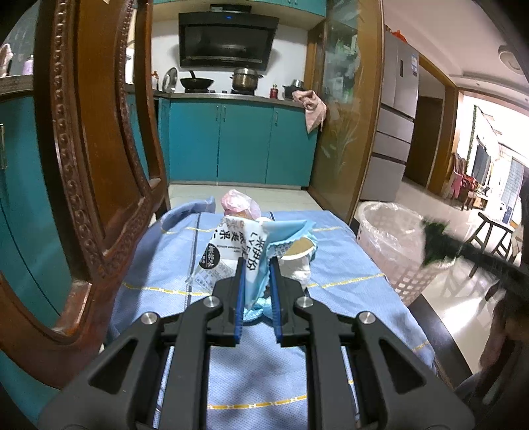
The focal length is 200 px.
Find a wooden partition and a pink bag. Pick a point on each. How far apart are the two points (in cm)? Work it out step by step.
Wooden partition: pixel (347, 116), depth ≈ 122.0 cm
Pink bag: pixel (236, 202), depth ≈ 39.5 cm
Gap across the image ≈ 95.2 cm
Depth gap = 122.0 - 39.5 = 82.5 cm
Straight-line distance = √(gap across the image² + depth gap²) = √(95.2² + 82.5²) = 126.0 cm
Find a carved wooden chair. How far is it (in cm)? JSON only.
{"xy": [93, 149], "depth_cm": 15.4}
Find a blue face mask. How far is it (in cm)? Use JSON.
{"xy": [291, 232], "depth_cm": 12.1}
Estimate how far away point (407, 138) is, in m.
1.572
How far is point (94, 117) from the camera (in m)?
0.151
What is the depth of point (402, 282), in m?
0.313
